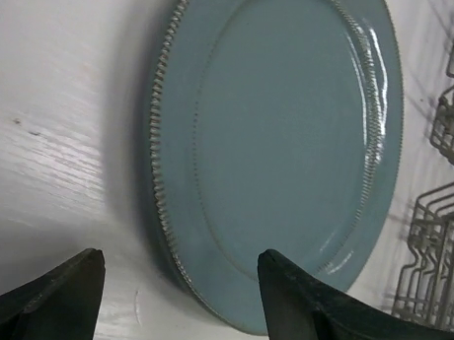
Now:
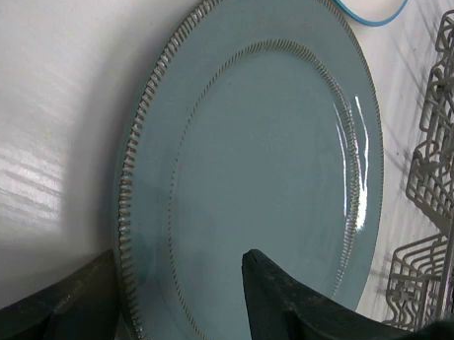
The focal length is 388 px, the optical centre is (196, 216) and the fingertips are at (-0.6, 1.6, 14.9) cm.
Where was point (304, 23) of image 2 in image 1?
out of view
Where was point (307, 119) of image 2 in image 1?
[325, 60]
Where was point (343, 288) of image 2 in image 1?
[362, 228]
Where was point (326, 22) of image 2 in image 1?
out of view
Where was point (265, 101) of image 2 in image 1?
[282, 41]
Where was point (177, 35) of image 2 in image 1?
out of view
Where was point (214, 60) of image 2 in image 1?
[227, 5]
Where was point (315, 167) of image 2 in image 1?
[333, 108]
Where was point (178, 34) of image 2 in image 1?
out of view
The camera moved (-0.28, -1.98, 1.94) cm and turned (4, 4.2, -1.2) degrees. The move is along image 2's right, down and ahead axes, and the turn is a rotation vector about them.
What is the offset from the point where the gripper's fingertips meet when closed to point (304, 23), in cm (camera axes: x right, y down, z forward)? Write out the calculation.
Match in image 1: out of view, so can't triangulate
Depth ~ 19.7 cm
Right of the camera ~ 5.6 cm
Down from the camera ~ -10.0 cm
Offset = (right, down, depth) - fingertips = (5.6, -10.0, 19.7) - (-0.6, 1.6, 14.9) = (6.2, -11.6, 4.8) cm
Between the fingers? no
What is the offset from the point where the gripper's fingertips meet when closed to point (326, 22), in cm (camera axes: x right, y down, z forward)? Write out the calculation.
Match in image 1: out of view, so can't triangulate
Depth ~ 20.9 cm
Right of the camera ~ 7.1 cm
Down from the camera ~ -10.6 cm
Offset = (right, down, depth) - fingertips = (7.1, -10.6, 20.9) - (-0.6, 1.6, 14.9) = (7.7, -12.2, 6.0) cm
Between the fingers? no
